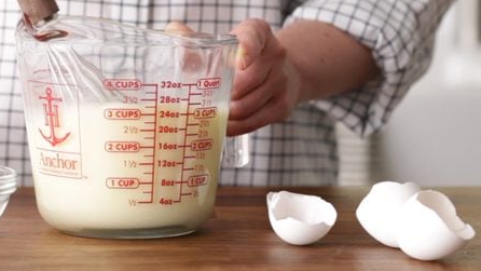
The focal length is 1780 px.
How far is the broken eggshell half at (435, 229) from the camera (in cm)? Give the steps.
Endpoints: (410, 197), (454, 252)
Physical size ≈ 4.4 cm
Size in the image = √((454 - 410)² + (252 - 197)²) = 70 px
Depth = focal length · physical size / size in the image = 1780 · 4.4 / 70 = 111.9 cm
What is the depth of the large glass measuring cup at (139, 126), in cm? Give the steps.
Endpoints: (110, 19), (110, 238)
Physical size ≈ 14.1 cm
Size in the image = 238 - 19 = 219 px
Depth = focal length · physical size / size in the image = 1780 · 14.1 / 219 = 114.6 cm
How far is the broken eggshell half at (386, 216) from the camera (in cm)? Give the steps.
Endpoints: (409, 182), (385, 245)
Physical size ≈ 4.4 cm
Size in the image = √((409 - 385)² + (245 - 182)²) = 67 px
Depth = focal length · physical size / size in the image = 1780 · 4.4 / 67 = 116.9 cm
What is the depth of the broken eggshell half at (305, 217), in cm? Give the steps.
Endpoints: (268, 217), (337, 217)
Physical size ≈ 4.5 cm
Size in the image = 337 - 268 = 69 px
Depth = focal length · physical size / size in the image = 1780 · 4.5 / 69 = 116.1 cm
